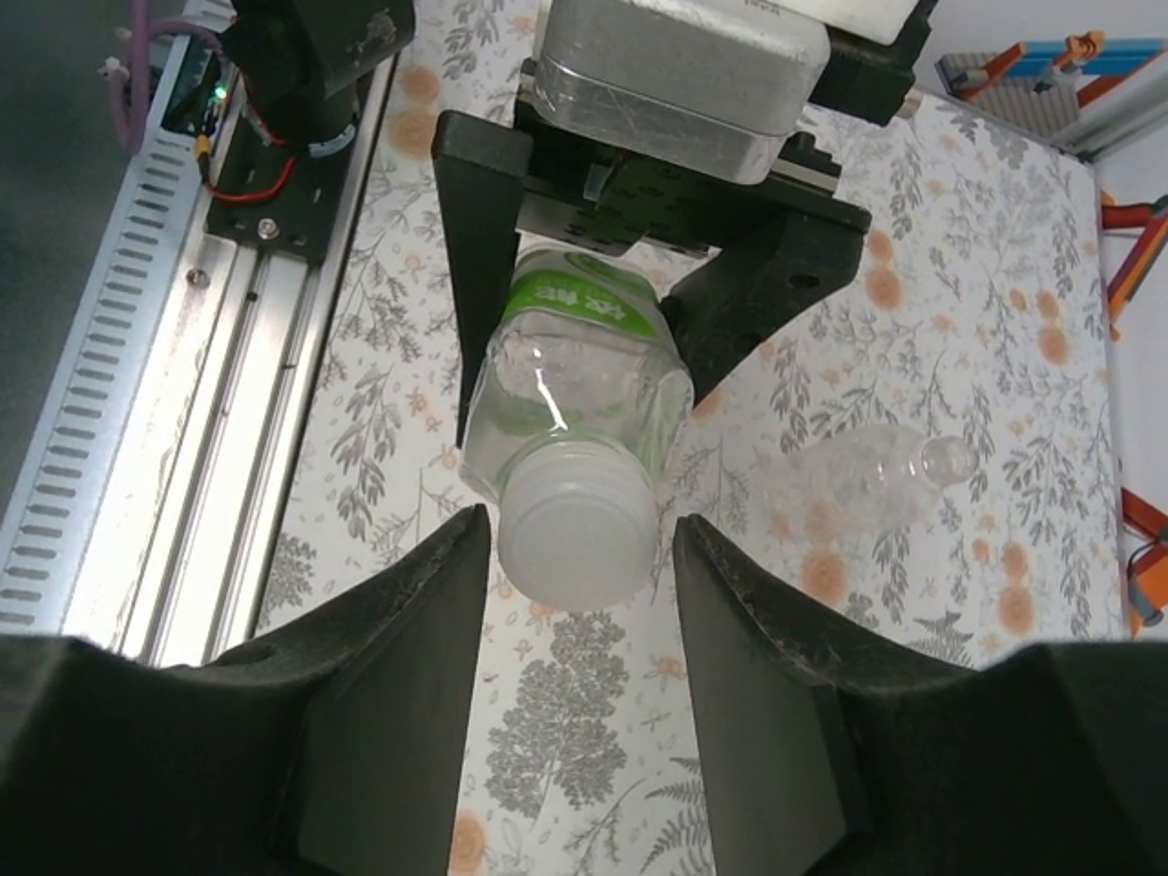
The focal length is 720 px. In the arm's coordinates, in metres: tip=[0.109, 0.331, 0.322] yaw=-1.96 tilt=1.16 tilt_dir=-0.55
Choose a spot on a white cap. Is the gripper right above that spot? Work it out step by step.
White cap: at (575, 530)
Where the gripper would land: (579, 527)
Error right in the picture: about -0.003 m
Error up in the picture: about -0.001 m
Picture right, in the arm's axes = (cos(yaw), sin(yaw)) = (cos(-1.96), sin(-1.96)) = (-0.379, -0.925)
Picture up, in the arm's axes = (-sin(yaw), cos(yaw)) = (0.925, -0.379)
Move = error right * picture right + error up * picture up = -0.003 * (-0.379, -0.925) + (-0.001) * (0.925, -0.379) = (0.000, 0.003) m
Target = tip + move = (0.109, 0.331) + (0.000, 0.003) = (0.109, 0.334) m
Distance to move = sqrt(0.000^2 + 0.003^2) = 0.003 m
Lined up (within 0.02 m)? 0.003 < 0.02, so yes
